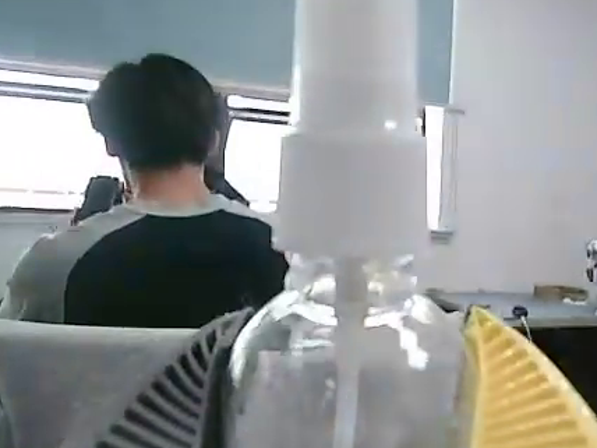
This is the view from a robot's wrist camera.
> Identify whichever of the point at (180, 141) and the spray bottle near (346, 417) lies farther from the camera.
The point at (180, 141) is farther.
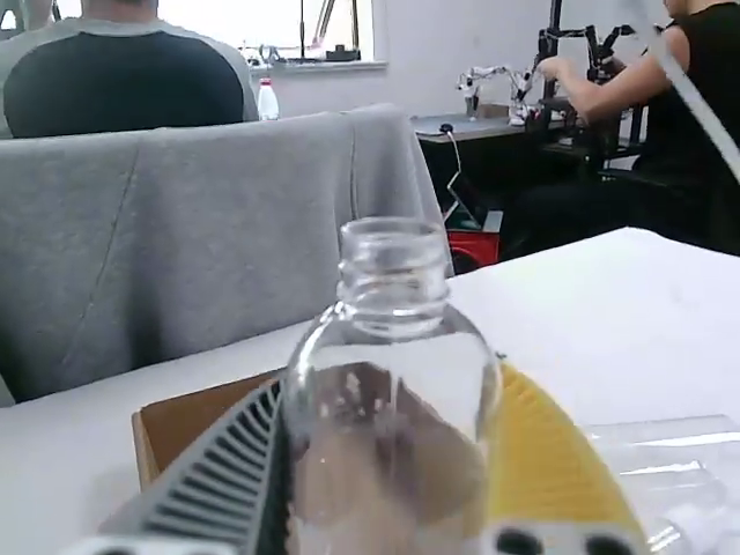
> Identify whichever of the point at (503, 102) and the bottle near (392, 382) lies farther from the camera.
The point at (503, 102) is farther.
